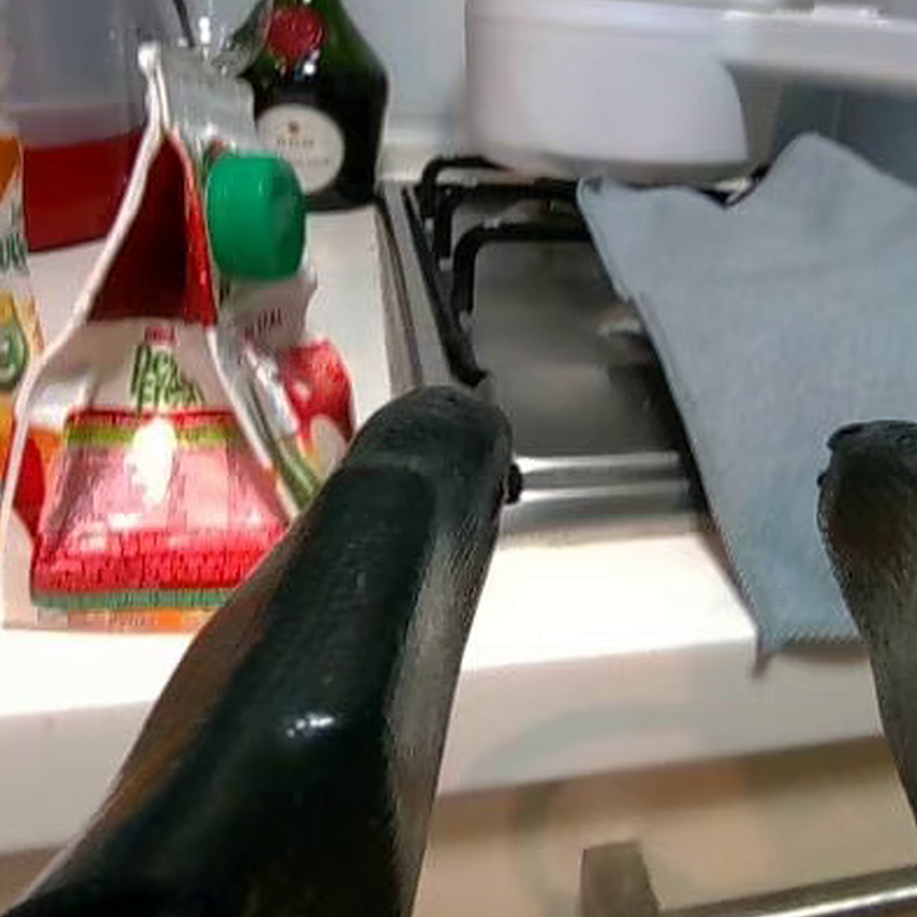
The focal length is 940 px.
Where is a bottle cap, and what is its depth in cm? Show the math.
Position in the image: (255, 201)
Endpoints: (255, 155), (255, 281)
Apparent span = 281 - 155 = 126 px
Physical span ≈ 2.6 cm
Distance = focal length · physical span / apparent span = 940 · 2.6 / 126 = 19.4 cm
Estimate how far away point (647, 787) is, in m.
0.243
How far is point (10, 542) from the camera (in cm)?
19.2
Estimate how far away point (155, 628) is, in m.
0.197
